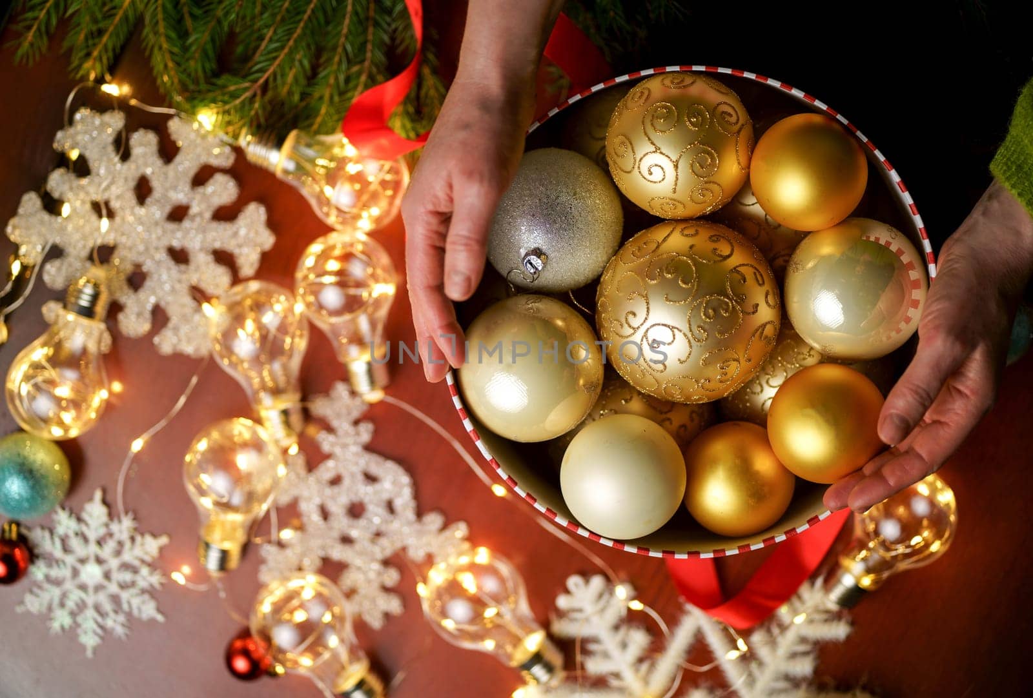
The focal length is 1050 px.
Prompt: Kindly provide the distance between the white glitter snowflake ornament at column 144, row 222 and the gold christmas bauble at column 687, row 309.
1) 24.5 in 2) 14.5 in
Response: 2)

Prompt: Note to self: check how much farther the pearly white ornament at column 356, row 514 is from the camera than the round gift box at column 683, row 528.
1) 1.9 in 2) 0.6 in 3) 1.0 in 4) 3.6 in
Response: 4)

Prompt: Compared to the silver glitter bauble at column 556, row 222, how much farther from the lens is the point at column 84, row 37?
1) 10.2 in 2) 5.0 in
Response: 2)

